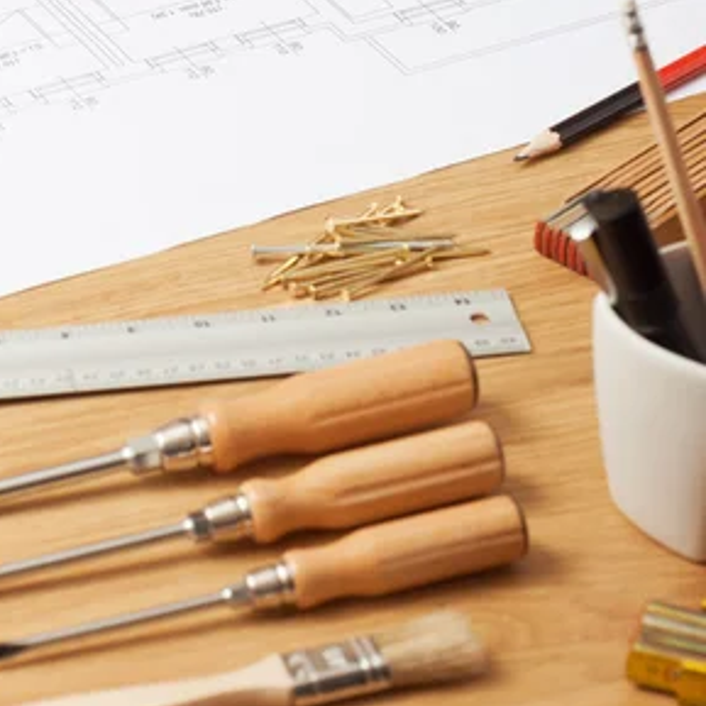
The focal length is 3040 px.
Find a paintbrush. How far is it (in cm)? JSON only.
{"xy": [223, 695], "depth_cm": 89.8}
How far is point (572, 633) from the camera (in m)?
0.933
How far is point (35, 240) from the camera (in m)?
1.099
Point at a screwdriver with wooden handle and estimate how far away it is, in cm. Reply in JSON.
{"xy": [216, 438], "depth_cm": 97.1}
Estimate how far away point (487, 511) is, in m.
0.941
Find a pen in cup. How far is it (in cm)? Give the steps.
Location: (633, 269)
Endpoints: (592, 191), (682, 355)
Apparent size = √((682 − 592)² + (355 − 191)²) = 187 px
Real size ≈ 5.6 cm
Depth = focal length × real size / apparent size = 3040 × 5.6 / 187 = 91.0 cm
